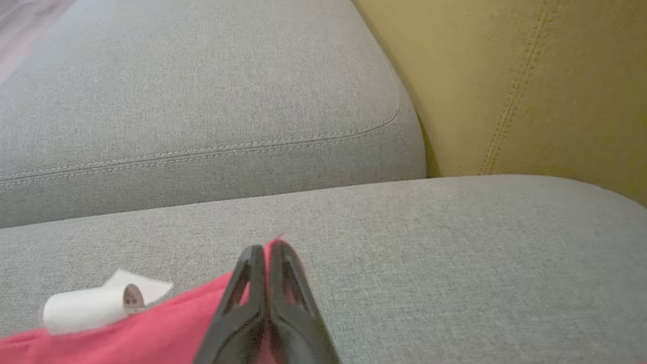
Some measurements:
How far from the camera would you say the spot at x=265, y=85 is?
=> 0.414 m
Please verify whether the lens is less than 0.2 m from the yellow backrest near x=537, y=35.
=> no
